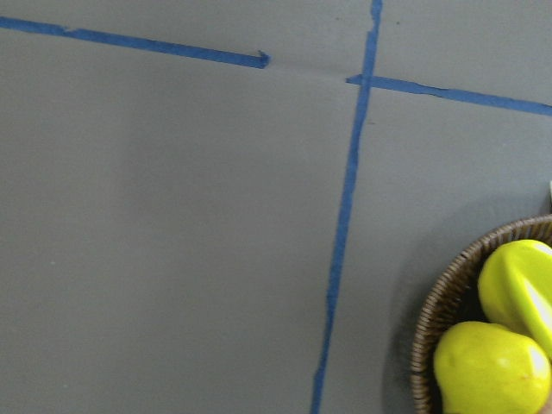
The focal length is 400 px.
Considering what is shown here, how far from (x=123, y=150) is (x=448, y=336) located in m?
0.297

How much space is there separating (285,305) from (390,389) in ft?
0.365

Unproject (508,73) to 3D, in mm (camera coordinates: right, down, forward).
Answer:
(209, -119, 360)

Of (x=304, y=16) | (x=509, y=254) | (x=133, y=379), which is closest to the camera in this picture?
(x=509, y=254)

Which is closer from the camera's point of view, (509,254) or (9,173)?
(509,254)

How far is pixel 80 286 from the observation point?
0.331 meters

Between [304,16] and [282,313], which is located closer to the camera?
[282,313]

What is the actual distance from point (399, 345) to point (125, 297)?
0.233 meters

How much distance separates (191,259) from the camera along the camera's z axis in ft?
1.103

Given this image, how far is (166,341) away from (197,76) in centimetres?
22.7

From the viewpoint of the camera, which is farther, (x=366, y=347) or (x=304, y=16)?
(x=304, y=16)

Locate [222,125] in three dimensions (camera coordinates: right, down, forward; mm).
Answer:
(-47, -70, 346)

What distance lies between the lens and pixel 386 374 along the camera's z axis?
33.2 cm

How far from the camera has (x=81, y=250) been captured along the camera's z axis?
13.13 inches

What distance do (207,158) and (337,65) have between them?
14.1 cm

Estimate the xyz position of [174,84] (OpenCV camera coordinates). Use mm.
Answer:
(-89, -105, 348)

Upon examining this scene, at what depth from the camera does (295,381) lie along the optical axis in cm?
33.0

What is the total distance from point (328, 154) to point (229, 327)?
0.554 feet

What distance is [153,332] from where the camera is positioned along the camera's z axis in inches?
13.00

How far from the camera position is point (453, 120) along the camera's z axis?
354 mm

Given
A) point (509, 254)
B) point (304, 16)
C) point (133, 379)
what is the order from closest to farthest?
point (509, 254)
point (133, 379)
point (304, 16)

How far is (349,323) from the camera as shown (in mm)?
335

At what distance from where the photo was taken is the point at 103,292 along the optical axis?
1.088ft
